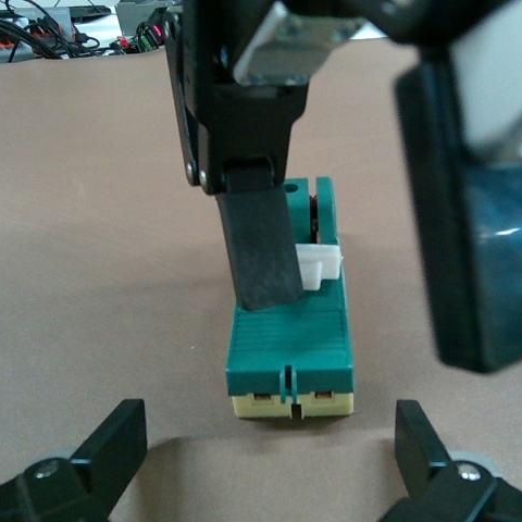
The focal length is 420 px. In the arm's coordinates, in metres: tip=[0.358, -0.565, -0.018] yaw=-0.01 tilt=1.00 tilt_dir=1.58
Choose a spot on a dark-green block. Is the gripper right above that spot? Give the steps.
Dark-green block: pixel (290, 338)
Where the gripper would land: (269, 425)
Offset right in the picture: about 0.011 m
Offset up in the picture: about 0.011 m
Picture right, in the arm's axes = (cos(yaw), sin(yaw)) = (cos(-0.01), sin(-0.01)) = (1.000, -0.010)
Picture up, in the arm's axes = (-sin(yaw), cos(yaw)) = (0.010, 1.000)
Move = offset right * picture right + offset up * picture up = 0.011 * (1.000, -0.010) + 0.011 * (0.010, 1.000) = (0.011, 0.011) m
New position = tip + move = (0.358, -0.565) + (0.011, 0.011) = (0.369, -0.554) m
Length of the move = sqrt(0.011^2 + 0.011^2) = 0.016 m
Lined up (within 0.02 m)? 0.016 < 0.02, so yes
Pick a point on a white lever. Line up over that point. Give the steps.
White lever: pixel (320, 262)
Where the gripper would land: (269, 425)
Offset right in the picture: about 0.024 m
Offset up in the picture: about 0.039 m
Picture right, in the arm's axes = (cos(yaw), sin(yaw)) = (cos(-0.01), sin(-0.01)) = (1.000, -0.010)
Picture up, in the arm's axes = (-sin(yaw), cos(yaw)) = (0.010, 1.000)
Move = offset right * picture right + offset up * picture up = 0.024 * (1.000, -0.010) + 0.039 * (0.010, 1.000) = (0.024, 0.039) m
New position = tip + move = (0.358, -0.565) + (0.024, 0.039) = (0.382, -0.526) m
Length of the move = sqrt(0.024^2 + 0.039^2) = 0.046 m
Lined up before moving (within 0.02 m)? 0.046 >= 0.02, so no
